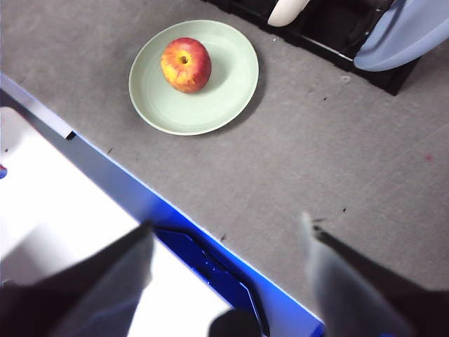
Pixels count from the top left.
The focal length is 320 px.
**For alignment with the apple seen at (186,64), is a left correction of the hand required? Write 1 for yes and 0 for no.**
1

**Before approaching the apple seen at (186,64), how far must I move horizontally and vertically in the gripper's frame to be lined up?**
Go 6.0 centimetres left and 4.6 centimetres up.

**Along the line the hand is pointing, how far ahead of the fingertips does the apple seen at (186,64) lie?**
It's 34.5 centimetres.

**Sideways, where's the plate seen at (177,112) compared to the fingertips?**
Just about 8.0 centimetres left.

